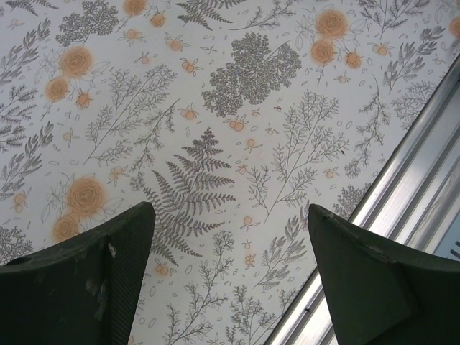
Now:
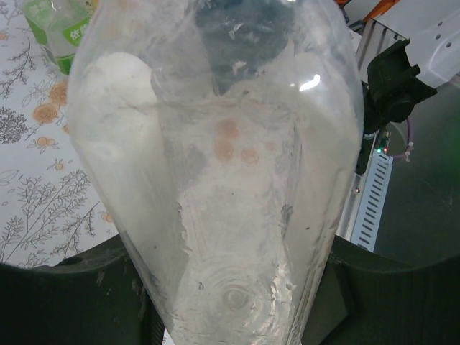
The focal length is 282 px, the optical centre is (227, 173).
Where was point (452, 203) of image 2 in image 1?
out of view
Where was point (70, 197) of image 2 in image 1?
[154, 91]
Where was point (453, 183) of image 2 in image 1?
out of view
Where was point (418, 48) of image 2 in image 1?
out of view
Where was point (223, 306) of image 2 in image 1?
out of view
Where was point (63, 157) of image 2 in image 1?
[149, 50]
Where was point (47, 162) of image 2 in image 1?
[135, 55]
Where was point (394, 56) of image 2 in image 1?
out of view
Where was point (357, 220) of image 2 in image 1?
out of view
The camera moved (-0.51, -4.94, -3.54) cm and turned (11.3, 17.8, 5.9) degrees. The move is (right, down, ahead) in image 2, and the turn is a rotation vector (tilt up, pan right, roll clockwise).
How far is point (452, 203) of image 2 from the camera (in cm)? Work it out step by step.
Match in image 1: out of view, so can't triangulate
Estimated depth: about 49.6 cm
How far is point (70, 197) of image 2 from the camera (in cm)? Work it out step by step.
Match in image 1: (154, 91)
Lens distortion: small
Corrected for the turn = (154, 91) rotated by (-11.3, -17.8, -5.9) degrees = (47, 155)
Shift in y = 155 - 197 = -42 px
Pixels from centre = 155 - 173 = -18 px
Depth = (focal length * move down - pixels from centre * move ahead) / shift = (282 * (-4.94) - (-18) * (-3.54)) / (-42) = (-1393.08 - 63.72) / (-42) = -1456.8 / (-42) = 34.7 cm
